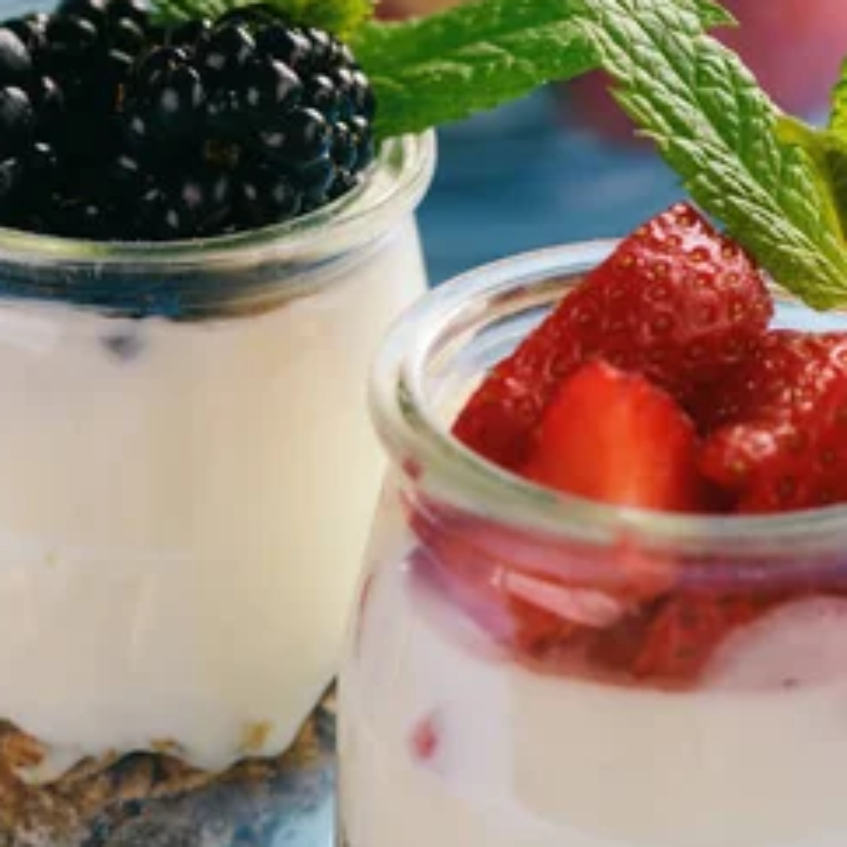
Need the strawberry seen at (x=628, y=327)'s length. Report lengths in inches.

Approx. 1.4 inches

